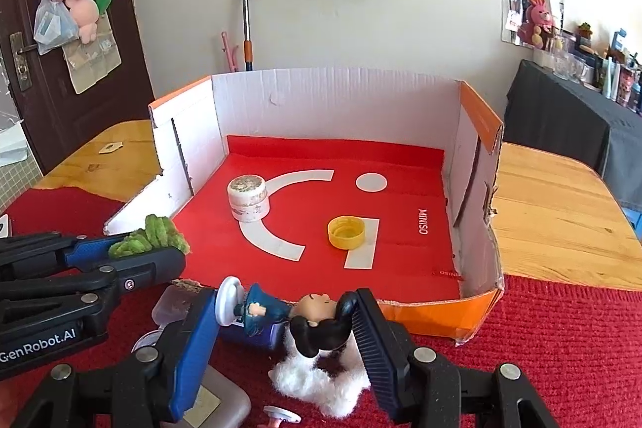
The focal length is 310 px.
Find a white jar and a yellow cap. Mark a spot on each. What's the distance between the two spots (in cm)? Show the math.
White jar: at (247, 197), depth ≈ 26.0 cm
Yellow cap: at (346, 232), depth ≈ 24.8 cm
Difference in the image plane ≈ 8.8 cm
Depth difference = 26.0 - 24.8 = 1.2 cm
Total distance = sqrt(difference in the image plane^2 + depth difference^2) = sqrt(8.8^2 + 1.2^2) = 8.9 cm
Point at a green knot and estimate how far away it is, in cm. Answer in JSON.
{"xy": [148, 238], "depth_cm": 16.0}
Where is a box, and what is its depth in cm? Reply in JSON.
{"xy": [335, 100], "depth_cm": 30.2}
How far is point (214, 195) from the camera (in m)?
0.315
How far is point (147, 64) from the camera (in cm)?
145.4
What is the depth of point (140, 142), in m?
0.492
